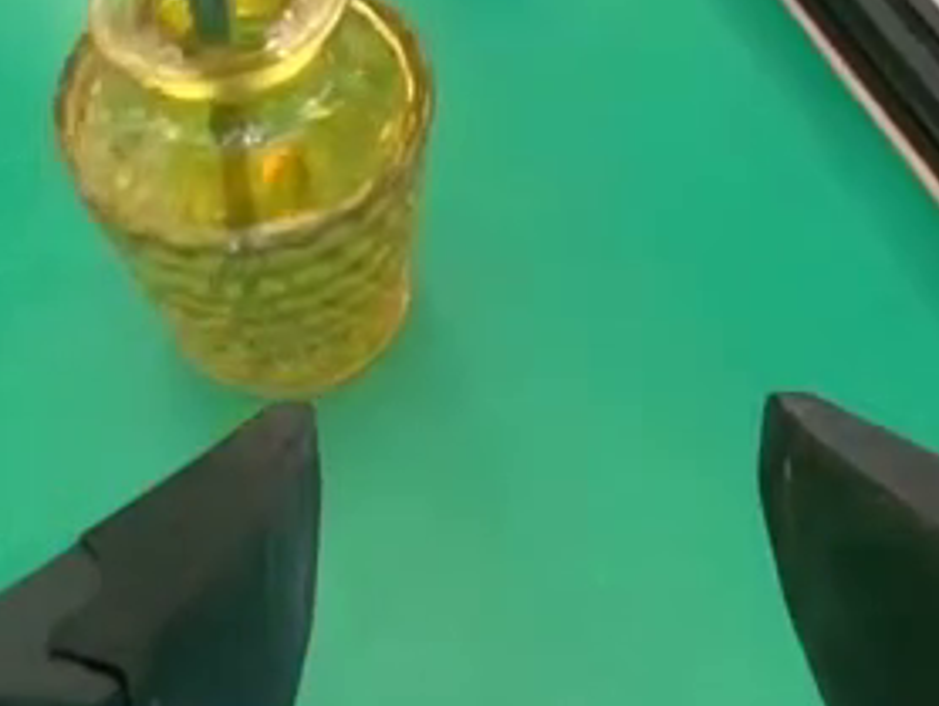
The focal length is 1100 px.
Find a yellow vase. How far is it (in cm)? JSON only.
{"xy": [241, 143], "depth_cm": 18.9}
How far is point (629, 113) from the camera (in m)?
0.297
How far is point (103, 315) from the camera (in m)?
0.266
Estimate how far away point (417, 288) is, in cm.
26.8
